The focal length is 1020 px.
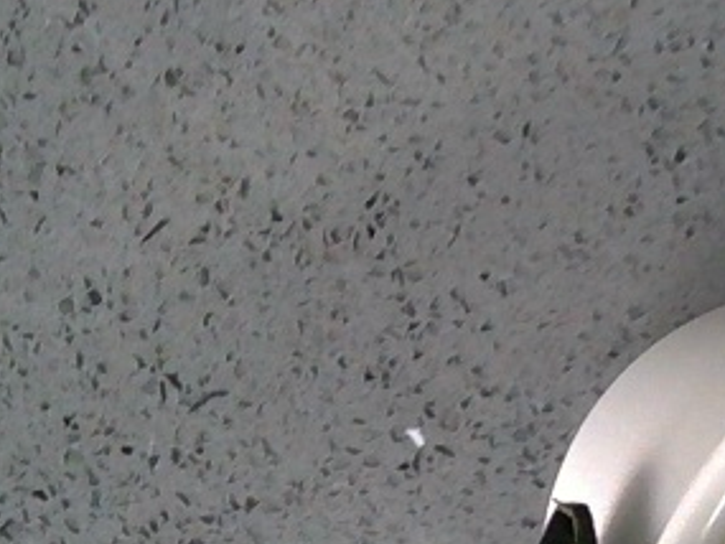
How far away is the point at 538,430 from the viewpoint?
0.173 meters

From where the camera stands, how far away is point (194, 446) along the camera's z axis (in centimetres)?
18.1

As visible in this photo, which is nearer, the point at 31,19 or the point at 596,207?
the point at 596,207

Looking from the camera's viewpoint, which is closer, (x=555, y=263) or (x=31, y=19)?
(x=555, y=263)

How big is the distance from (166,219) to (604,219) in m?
0.077

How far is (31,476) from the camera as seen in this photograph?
0.609 feet

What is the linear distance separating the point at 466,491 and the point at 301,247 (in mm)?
51

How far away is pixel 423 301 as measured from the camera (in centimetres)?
17.8

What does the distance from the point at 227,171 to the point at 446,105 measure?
4.0 centimetres

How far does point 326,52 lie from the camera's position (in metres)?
0.185

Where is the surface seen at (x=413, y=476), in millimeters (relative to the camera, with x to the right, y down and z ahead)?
(9, 36, 175)

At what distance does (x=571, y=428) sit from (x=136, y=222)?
8.5 centimetres

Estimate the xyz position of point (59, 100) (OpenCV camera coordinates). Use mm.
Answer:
(-53, -30, 193)

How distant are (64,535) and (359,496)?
5.2cm

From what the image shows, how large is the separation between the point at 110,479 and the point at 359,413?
0.148ft

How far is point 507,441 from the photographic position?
173mm

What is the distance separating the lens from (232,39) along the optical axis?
18.9 cm

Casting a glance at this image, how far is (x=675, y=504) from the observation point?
0.246 ft

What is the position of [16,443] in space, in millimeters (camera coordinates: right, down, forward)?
(-60, 30, 187)

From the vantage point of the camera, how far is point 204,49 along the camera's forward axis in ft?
0.621
